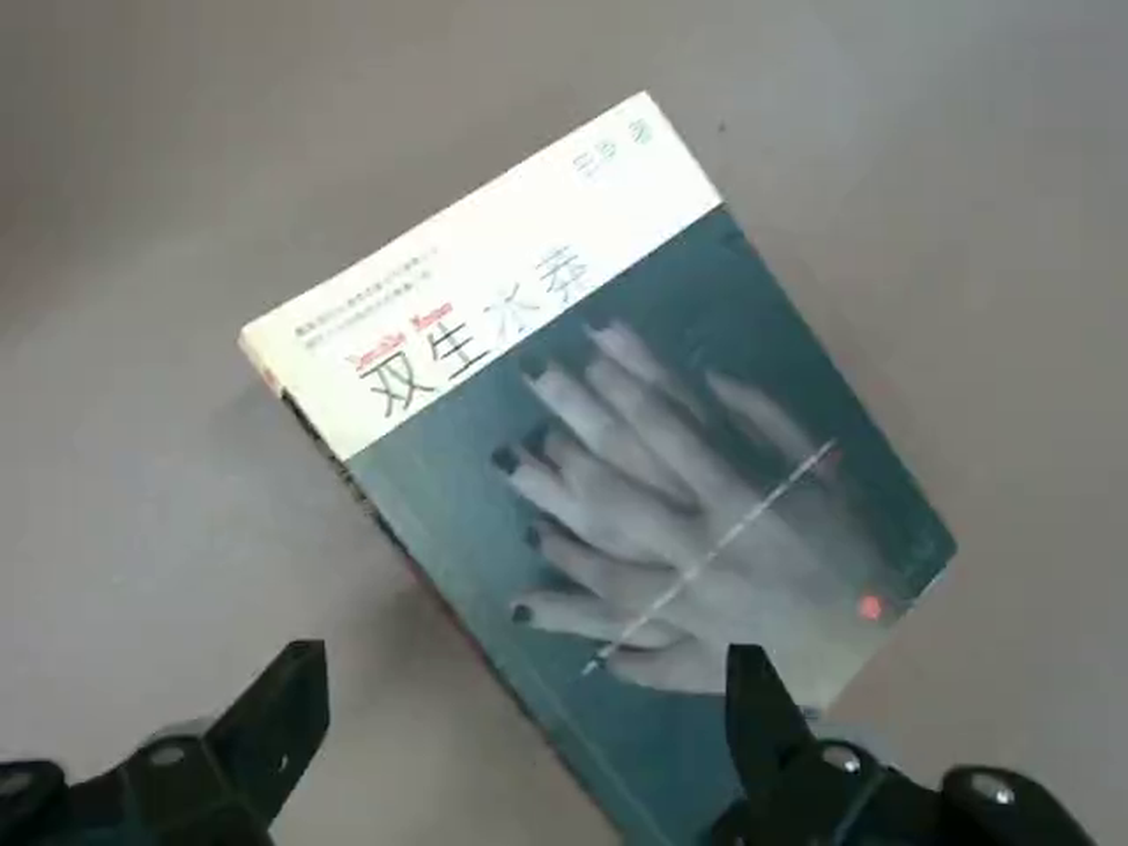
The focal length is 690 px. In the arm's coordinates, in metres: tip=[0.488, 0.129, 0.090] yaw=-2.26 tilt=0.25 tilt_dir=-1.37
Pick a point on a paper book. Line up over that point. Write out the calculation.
Paper book: at (635, 441)
Where the gripper would land: (515, 609)
Gap right in the image ≈ 0.041 m
Gap up in the image ≈ 0.052 m
Image right, in the arm's axes = (cos(yaw), sin(yaw)) = (cos(-2.26), sin(-2.26)) = (-0.636, -0.772)
Image up, in the arm's axes = (-sin(yaw), cos(yaw)) = (0.772, -0.636)
Move = gap right × image right + gap up × image up = 0.041 × (-0.636, -0.772) + 0.052 × (0.772, -0.636) = (0.014, -0.065) m
New position = tip + move = (0.488, 0.129) + (0.014, -0.065) = (0.502, 0.064) m
Length of the move = √(0.014² + (-0.065)²) = 0.066 m
Lined up already (within 0.02 m)? 0.066 ≥ 0.02, so no
